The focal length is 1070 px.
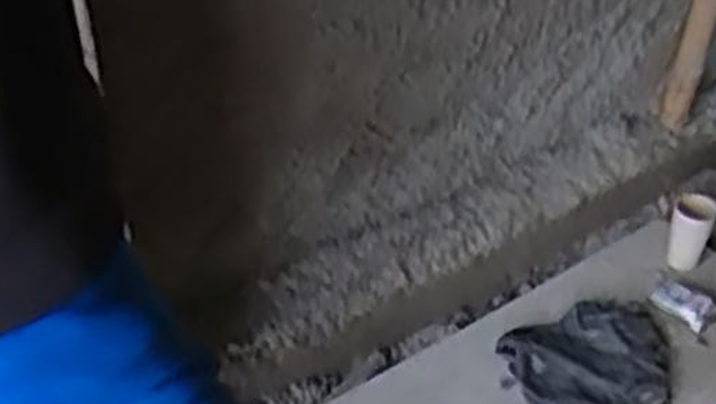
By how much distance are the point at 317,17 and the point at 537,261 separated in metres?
0.652

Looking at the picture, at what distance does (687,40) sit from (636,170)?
0.819 ft

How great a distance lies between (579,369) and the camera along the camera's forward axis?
1.624m

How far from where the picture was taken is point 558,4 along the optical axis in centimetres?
172.8

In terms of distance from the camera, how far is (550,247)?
74.17 inches

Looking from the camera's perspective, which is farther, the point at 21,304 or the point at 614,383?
the point at 614,383

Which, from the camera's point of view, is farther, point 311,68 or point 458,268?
point 458,268

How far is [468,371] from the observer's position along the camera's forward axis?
1.693 meters

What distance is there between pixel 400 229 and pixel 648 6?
577 millimetres

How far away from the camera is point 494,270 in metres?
1.825

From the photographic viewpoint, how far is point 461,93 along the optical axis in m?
1.697

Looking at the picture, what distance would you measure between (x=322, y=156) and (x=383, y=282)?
25.6cm

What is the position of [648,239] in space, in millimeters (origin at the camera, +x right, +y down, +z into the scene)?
(516, 66, 1879)

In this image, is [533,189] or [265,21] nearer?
[265,21]

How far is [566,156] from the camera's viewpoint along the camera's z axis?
190.8cm

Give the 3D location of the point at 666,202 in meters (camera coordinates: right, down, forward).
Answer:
(0.582, 0.000, 1.997)

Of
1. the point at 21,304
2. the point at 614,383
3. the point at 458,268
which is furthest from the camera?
the point at 458,268

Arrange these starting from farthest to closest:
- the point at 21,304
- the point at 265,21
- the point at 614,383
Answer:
the point at 614,383 → the point at 265,21 → the point at 21,304

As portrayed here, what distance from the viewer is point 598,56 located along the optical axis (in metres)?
1.853

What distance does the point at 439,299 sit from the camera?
69.16 inches

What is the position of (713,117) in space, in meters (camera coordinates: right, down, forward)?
(0.675, -0.161, 2.011)

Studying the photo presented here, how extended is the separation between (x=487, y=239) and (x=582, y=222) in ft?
0.693

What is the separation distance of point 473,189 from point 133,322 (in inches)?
62.38
